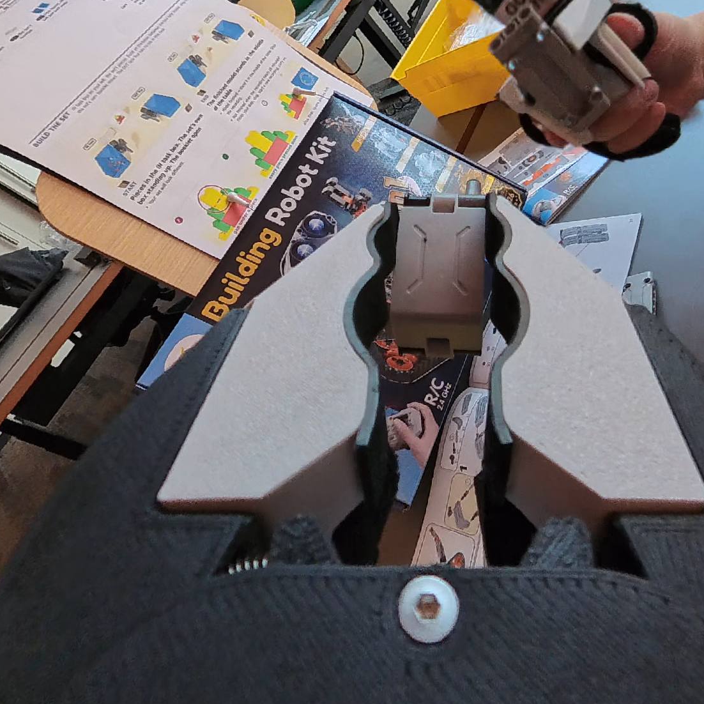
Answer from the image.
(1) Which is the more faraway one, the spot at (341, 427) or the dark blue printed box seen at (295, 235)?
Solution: the dark blue printed box seen at (295, 235)
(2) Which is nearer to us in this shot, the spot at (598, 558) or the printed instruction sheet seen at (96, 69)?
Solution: the spot at (598, 558)
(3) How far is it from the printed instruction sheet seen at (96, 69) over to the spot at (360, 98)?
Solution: 27.5 cm
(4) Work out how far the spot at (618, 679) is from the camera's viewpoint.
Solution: 4.8 cm
